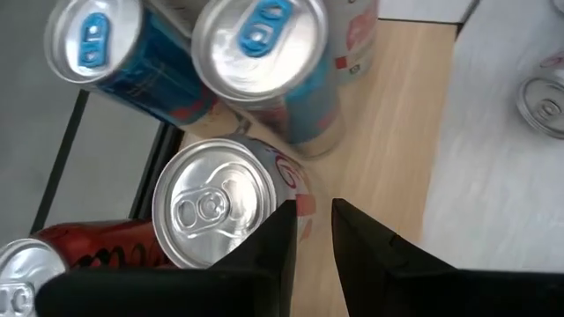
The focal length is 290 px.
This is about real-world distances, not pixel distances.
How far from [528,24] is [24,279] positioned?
0.397 m

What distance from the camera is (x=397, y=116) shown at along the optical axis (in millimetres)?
219

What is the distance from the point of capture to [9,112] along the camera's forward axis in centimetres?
150.7

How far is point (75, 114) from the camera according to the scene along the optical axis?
1.407 meters

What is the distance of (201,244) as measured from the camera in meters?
0.118

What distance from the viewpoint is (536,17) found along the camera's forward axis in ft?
0.811

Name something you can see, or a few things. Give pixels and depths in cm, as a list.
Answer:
- shelf (387,151): 21.8 cm
- silver-topped can (216,202): 11.8 cm

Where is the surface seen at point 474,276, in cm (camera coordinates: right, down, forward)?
(2.4, 1.4, 3.5)

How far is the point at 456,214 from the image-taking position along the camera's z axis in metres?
0.241

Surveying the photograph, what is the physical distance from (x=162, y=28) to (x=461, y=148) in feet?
0.807

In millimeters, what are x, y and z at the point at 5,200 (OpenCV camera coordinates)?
(-1416, 200, 1435)

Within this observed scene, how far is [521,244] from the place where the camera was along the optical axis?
226mm

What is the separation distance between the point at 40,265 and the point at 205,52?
0.414 feet

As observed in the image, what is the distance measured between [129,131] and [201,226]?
1.378m

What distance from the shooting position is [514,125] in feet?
0.787

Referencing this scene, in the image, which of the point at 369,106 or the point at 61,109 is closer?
the point at 369,106

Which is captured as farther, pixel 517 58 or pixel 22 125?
pixel 22 125
